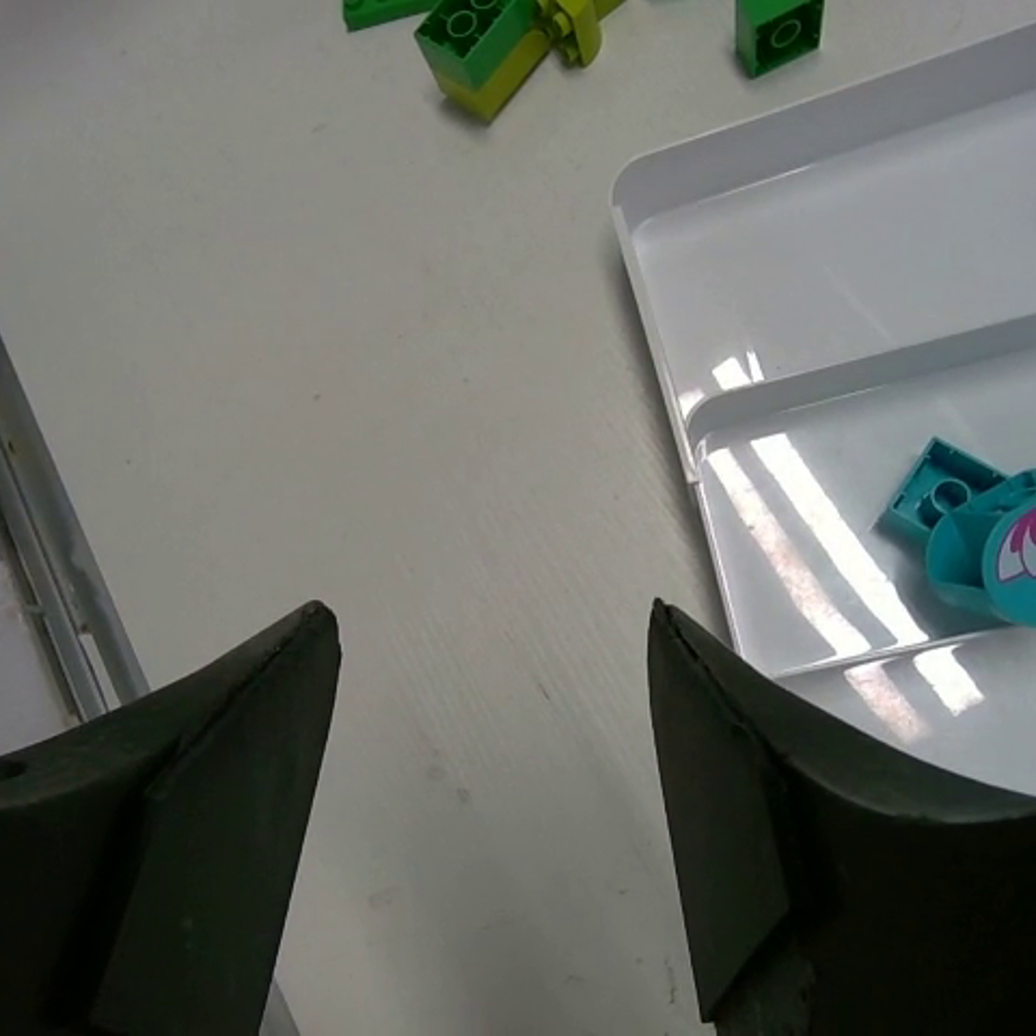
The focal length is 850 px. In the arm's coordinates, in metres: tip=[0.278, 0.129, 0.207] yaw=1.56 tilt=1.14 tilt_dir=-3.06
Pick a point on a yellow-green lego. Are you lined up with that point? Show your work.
Yellow-green lego: at (480, 102)
Spot straight below the gripper: (616, 690)
Offset right in the image ≈ -0.054 m
Offset up in the image ≈ 0.264 m
Image right, in the arm's axes = (cos(yaw), sin(yaw)) = (cos(1.56), sin(1.56)) = (0.011, 1.000)
Image up, in the arm's axes = (-sin(yaw), cos(yaw)) = (-1.000, 0.011)
Move = offset right × image right + offset up × image up = -0.054 × (0.011, 1.000) + 0.264 × (-1.000, 0.011) = (-0.265, -0.051) m
New position = tip + move = (0.278, 0.129) + (-0.265, -0.051) = (0.013, 0.078) m
Distance to move = √((-0.265)² + (-0.051)²) = 0.270 m
Lined up (within 0.02 m)? 0.270 ≥ 0.02, so no
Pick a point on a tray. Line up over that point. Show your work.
Tray: at (855, 285)
Spot straight below the gripper: (616, 690)
Offset right in the image ≈ 0.102 m
Offset up in the image ≈ 0.159 m
Image right, in the arm's axes = (cos(yaw), sin(yaw)) = (cos(1.56), sin(1.56)) = (0.011, 1.000)
Image up, in the arm's axes = (-sin(yaw), cos(yaw)) = (-1.000, 0.011)
Move = offset right × image right + offset up × image up = 0.102 × (0.011, 1.000) + 0.159 × (-1.000, 0.011) = (-0.158, 0.104) m
New position = tip + move = (0.278, 0.129) + (-0.158, 0.104) = (0.120, 0.233) m
Distance to move = √((-0.158)² + 0.104²) = 0.189 m
Lined up to begin with (within 0.02 m)? 0.189 ≥ 0.02, so no
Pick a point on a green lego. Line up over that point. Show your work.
Green lego: at (778, 31)
Spot straight below the gripper: (616, 690)
Offset right in the image ≈ 0.078 m
Offset up in the image ≈ 0.270 m
Image right, in the arm's axes = (cos(yaw), sin(yaw)) = (cos(1.56), sin(1.56)) = (0.011, 1.000)
Image up, in the arm's axes = (-sin(yaw), cos(yaw)) = (-1.000, 0.011)
Move = offset right × image right + offset up × image up = 0.078 × (0.011, 1.000) + 0.270 × (-1.000, 0.011) = (-0.269, 0.081) m
New position = tip + move = (0.278, 0.129) + (-0.269, 0.081) = (0.009, 0.210) m
Distance to move = √((-0.269)² + 0.081²) = 0.281 m
Lined up to begin with (within 0.02 m)? 0.281 ≥ 0.02, so no
